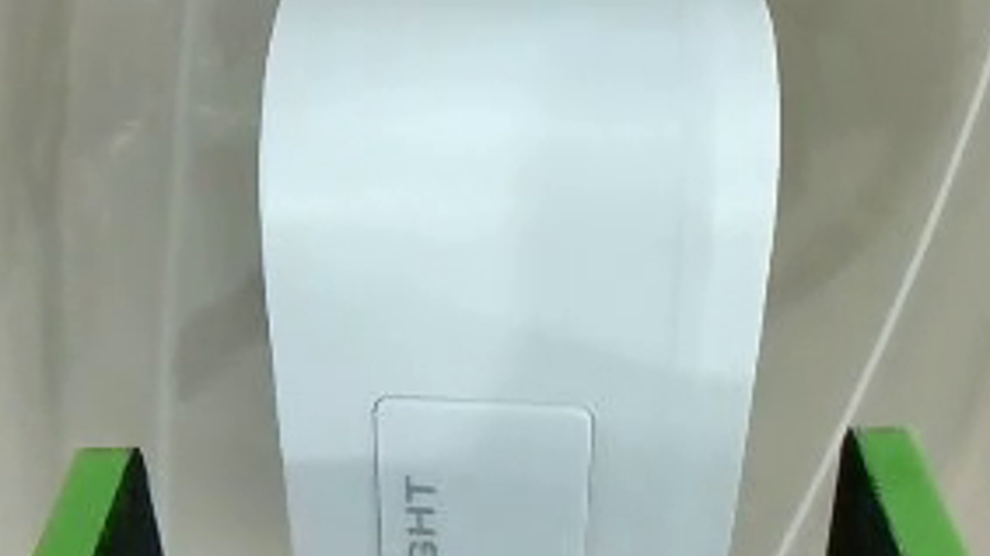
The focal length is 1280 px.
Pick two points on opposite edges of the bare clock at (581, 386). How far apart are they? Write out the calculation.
Real size ≈ 4.5 cm
Edge pixels: (274, 386), (753, 386)
Size in pixels = 753 - 274 = 479 px
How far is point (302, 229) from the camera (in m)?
0.110
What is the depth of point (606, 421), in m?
0.116
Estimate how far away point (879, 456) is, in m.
0.140
